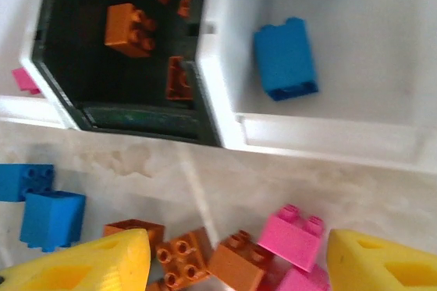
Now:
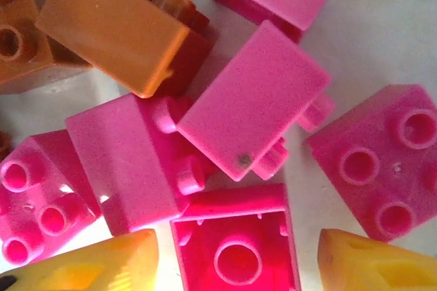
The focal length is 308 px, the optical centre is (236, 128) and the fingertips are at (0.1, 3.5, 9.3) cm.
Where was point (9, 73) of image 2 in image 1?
[190, 283]
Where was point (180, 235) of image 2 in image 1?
out of view
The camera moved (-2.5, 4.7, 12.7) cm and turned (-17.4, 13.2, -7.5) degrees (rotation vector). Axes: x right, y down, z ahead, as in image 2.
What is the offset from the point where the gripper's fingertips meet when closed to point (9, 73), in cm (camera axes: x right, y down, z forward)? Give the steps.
Match in image 1: (190, 283)
Lens distortion: small
With the camera's turn undone = (190, 283) rotated by (17.4, -13.2, 7.5) degrees = (108, 173)
Disparity in y = 173 - 73 = 100 px
Pixels from centre = 173 - 128 = 45 px
Depth = (focal length * move down - pixels from centre * move ahead) / disparity = (308 * 4.7 - 45 * 12.7) / 100 = (1447.6 - 571.5) / 100 = 876.1 / 100 = 8.8 cm
Right of the camera = (x - centre x) * depth / focal length = (9 - 236) * 8.8 / 308 = -6.5 cm
Down from the camera = (y - centre y) * depth / focal length = (73 - 128) * 8.8 / 308 = -1.6 cm
Offset = (right, down, depth) - fingertips = (-6.5, -1.6, 8.8) - (0.1, 3.5, 9.3) = (-6.6, -5.1, -0.5) cm
Between the fingers? no
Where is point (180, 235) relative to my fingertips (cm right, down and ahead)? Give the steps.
Match in image 1: out of view, so can't triangulate
Estimated depth: about 8.2 cm
Right of the camera = (x - centre x) * depth / focal length = (180 - 236) * 8.2 / 308 = -1.5 cm
Down from the camera = (y - centre y) * depth / focal length = (235 - 128) * 8.2 / 308 = 2.8 cm
Offset = (right, down, depth) - fingertips = (-1.5, 2.8, 8.2) - (0.1, 3.5, 9.3) = (-1.6, -0.7, -1.1) cm
Between the fingers? maybe
